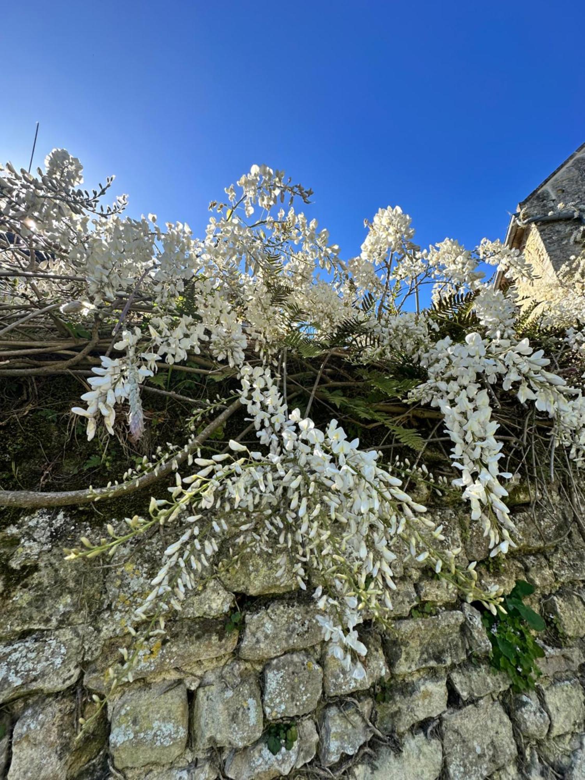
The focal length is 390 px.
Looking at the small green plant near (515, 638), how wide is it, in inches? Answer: approx. 4.9 in
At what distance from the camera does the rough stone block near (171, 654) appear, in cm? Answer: approx. 69.6 cm
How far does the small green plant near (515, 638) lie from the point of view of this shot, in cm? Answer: approx. 89.3 cm
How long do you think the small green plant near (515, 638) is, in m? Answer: approx. 0.253 m
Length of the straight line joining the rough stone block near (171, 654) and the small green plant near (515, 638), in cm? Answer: approx. 75.7 cm
